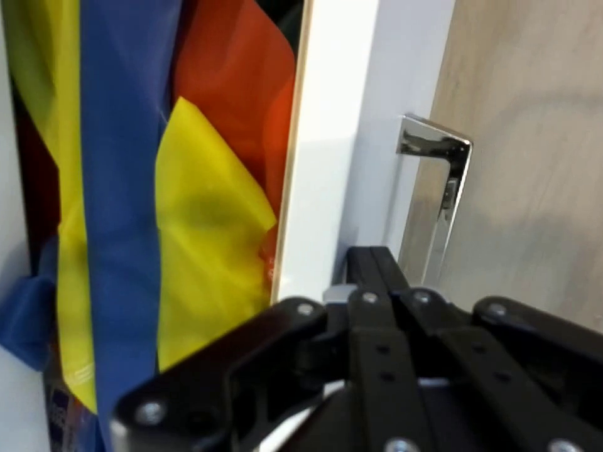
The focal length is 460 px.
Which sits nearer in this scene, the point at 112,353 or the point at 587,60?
the point at 112,353

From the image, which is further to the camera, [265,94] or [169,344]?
[169,344]

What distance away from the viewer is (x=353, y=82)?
5.30 inches

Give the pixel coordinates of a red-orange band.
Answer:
[235, 81]

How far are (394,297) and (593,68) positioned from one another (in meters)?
0.877

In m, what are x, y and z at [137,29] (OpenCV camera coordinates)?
(-0.063, -0.076, 0.176)

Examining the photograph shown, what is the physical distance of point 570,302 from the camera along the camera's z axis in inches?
36.71

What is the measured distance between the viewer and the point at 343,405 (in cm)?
8.9

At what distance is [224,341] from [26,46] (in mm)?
167

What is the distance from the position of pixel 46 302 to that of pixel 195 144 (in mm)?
114

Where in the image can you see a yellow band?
(210, 250)

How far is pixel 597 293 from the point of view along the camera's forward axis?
91.0 centimetres

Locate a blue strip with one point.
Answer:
[122, 188]

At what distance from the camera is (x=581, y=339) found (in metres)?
0.110

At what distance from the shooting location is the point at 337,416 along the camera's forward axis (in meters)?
0.087

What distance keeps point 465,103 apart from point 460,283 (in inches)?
14.80

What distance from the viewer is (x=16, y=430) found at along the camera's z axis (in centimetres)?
23.6

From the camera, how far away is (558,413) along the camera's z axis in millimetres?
78

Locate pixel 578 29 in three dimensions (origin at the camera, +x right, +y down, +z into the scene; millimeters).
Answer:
(470, -334, 804)

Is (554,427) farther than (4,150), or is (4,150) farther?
(4,150)
